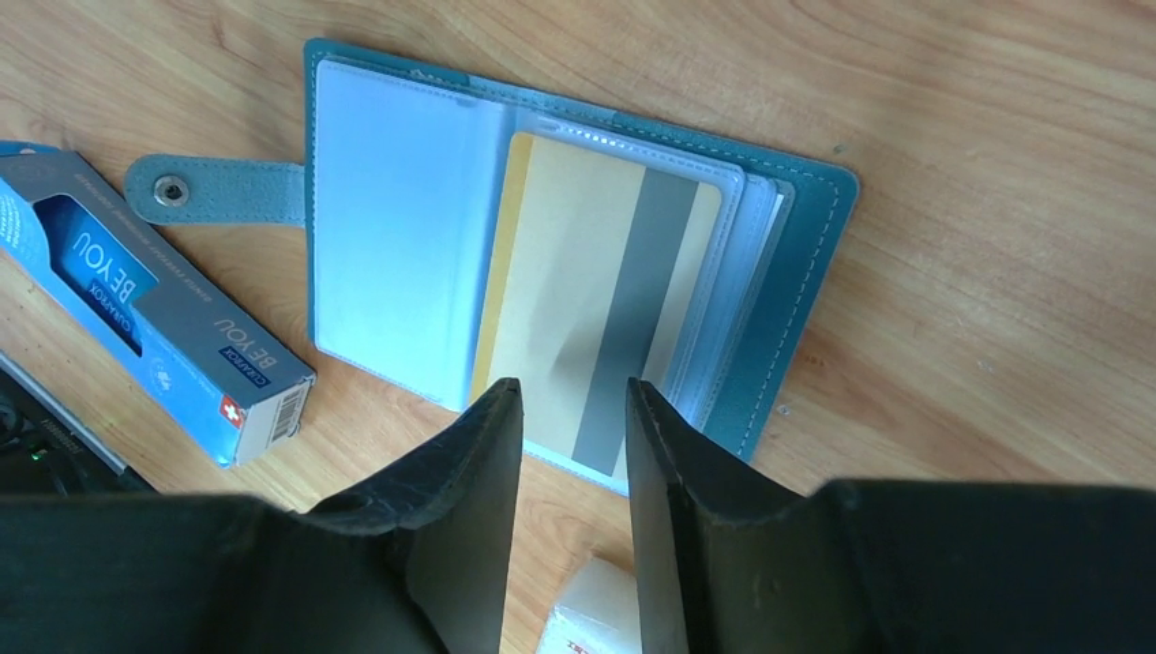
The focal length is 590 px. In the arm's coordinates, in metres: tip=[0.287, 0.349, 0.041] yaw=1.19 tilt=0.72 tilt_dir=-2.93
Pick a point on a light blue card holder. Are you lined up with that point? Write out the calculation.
Light blue card holder: pixel (415, 121)
Spot straight below the gripper: (571, 376)
Offset right in the picture ≈ -0.046 m
Offset up in the picture ≈ 0.068 m
Picture right, in the arm's axes = (cos(yaw), sin(yaw)) = (cos(1.19), sin(1.19)) = (0.372, 0.928)
Picture up, in the arm's axes = (-sin(yaw), cos(yaw)) = (-0.928, 0.372)
Move = offset right × picture right + offset up × picture up = -0.046 × (0.372, 0.928) + 0.068 × (-0.928, 0.372) = (-0.080, -0.017) m
Target = tip + move = (0.287, 0.349) + (-0.080, -0.017) = (0.207, 0.332) m
Length of the move = √((-0.080)² + (-0.017)²) = 0.082 m
Lined up (within 0.02 m)? 0.082 ≥ 0.02, so no
